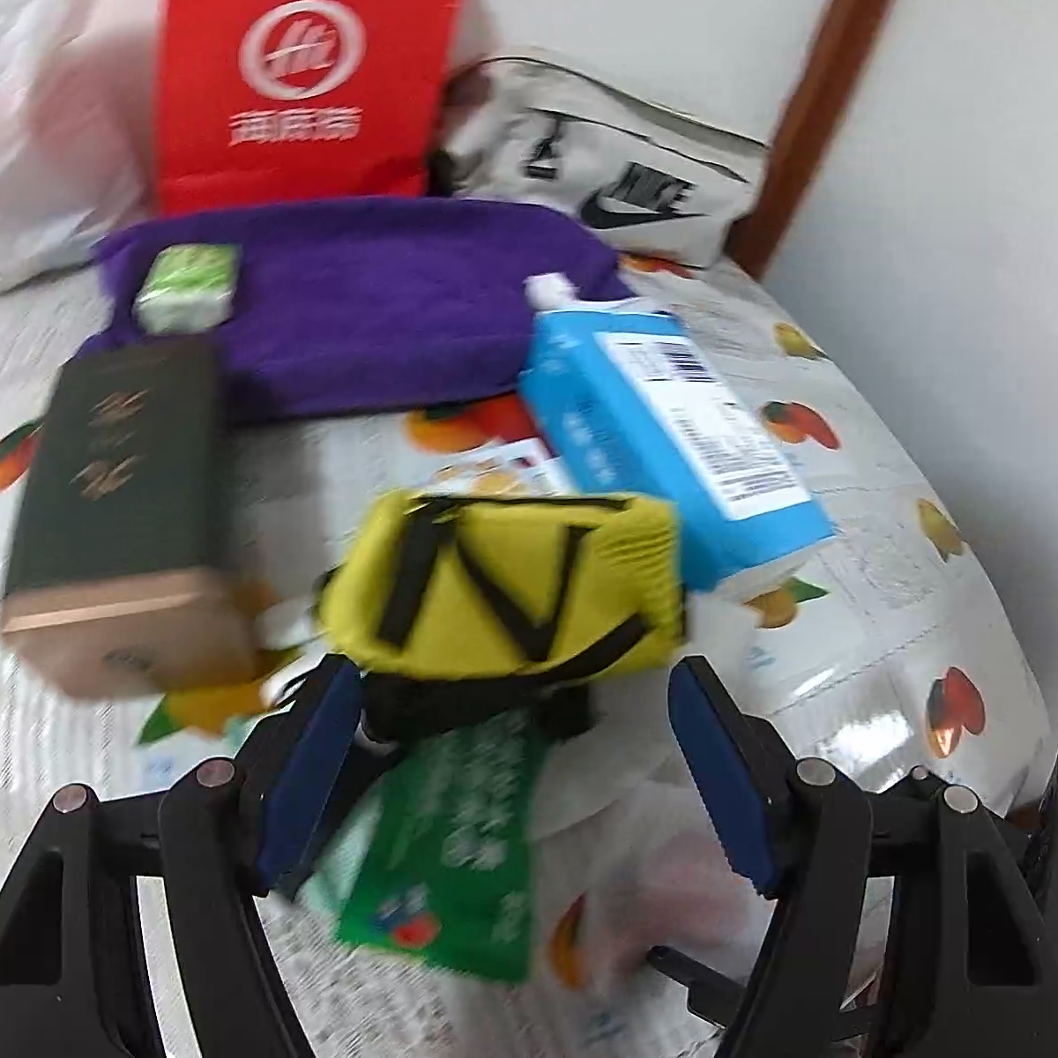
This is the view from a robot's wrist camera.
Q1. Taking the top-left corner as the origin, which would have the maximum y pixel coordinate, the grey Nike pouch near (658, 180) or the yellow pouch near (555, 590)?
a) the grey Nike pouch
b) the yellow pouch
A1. b)

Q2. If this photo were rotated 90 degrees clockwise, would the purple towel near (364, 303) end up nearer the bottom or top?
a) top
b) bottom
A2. a)

